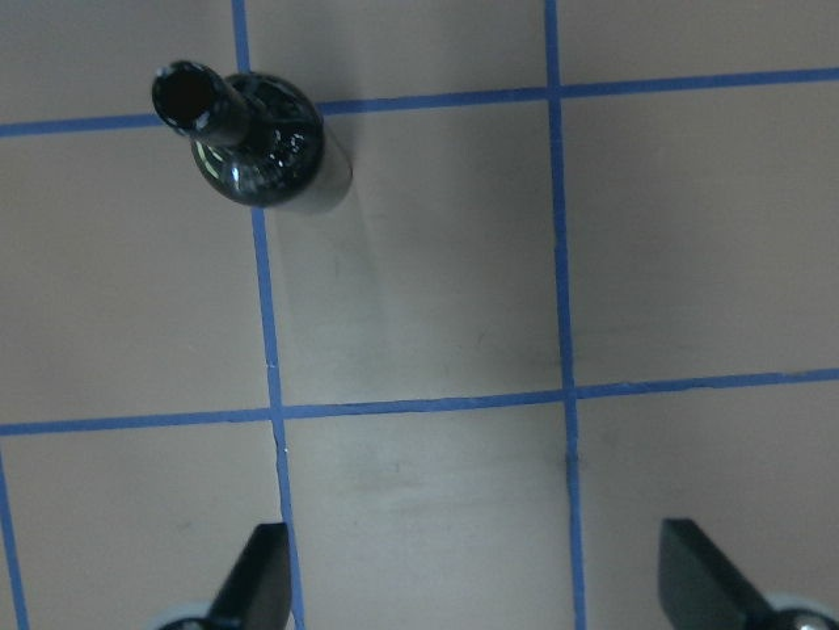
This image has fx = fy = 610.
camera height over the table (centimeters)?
48.9 cm.
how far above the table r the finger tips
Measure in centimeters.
33.7 cm.
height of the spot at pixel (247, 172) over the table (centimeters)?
17.4 cm.
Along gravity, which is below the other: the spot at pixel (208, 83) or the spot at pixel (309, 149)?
The spot at pixel (309, 149).
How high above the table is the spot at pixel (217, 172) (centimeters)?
16.9 cm.
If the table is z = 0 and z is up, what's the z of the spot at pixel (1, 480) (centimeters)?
0.0 cm.
